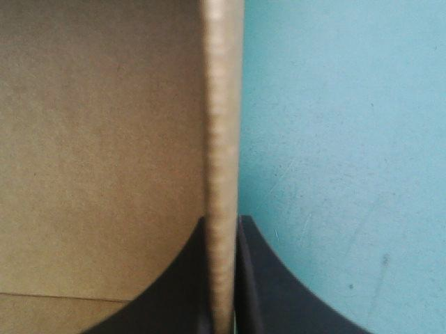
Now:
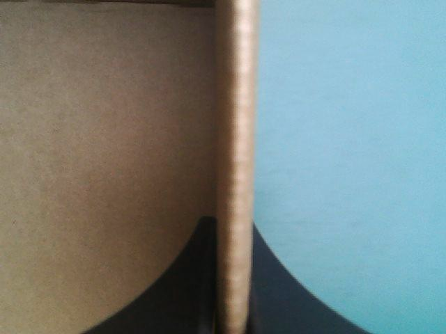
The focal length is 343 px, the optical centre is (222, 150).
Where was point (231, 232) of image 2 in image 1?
moved
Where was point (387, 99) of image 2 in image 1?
out of view
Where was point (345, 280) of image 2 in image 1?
out of view
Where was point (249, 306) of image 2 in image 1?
on the gripper
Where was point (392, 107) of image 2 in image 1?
out of view
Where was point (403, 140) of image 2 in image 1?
out of view
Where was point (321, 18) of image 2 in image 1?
out of view
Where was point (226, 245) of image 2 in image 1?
on the gripper
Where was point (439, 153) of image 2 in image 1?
out of view
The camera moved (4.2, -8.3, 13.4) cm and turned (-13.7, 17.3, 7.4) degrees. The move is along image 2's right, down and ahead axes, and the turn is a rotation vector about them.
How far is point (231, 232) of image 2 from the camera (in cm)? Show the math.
In image 1: it moved, so can't triangulate
Depth ≈ 7.1 cm
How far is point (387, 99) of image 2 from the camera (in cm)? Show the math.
In image 1: out of view, so can't triangulate
Depth ≈ 21.0 cm
